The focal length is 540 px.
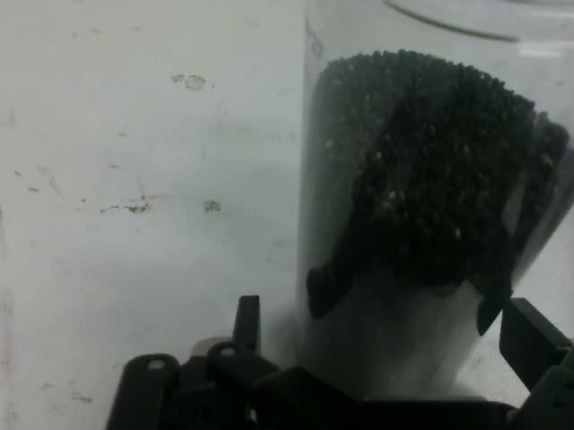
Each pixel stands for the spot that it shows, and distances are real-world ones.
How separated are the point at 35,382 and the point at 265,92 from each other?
191 mm

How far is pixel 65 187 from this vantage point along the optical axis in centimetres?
27.0

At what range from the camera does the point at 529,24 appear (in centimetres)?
36.3

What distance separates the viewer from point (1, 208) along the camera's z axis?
0.262 meters

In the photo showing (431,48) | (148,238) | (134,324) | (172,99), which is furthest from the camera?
(431,48)

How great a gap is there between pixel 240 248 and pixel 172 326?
0.154 ft

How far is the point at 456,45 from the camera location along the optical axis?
13.76 inches

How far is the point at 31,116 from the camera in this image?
301 millimetres

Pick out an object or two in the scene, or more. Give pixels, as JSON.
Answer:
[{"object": "jar", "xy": [430, 206]}]

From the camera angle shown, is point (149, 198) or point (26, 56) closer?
point (149, 198)

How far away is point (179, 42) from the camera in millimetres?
344

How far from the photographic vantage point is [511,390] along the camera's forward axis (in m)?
0.208

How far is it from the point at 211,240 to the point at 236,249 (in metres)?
0.013

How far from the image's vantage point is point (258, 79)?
1.060 ft

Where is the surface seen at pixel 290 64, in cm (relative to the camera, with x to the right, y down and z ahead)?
(0.2, -9.2, 33.2)

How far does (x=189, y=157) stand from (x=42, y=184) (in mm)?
73

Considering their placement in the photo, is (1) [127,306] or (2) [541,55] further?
(2) [541,55]

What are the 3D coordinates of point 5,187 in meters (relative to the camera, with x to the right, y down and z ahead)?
(-0.139, -0.013, 0.270)
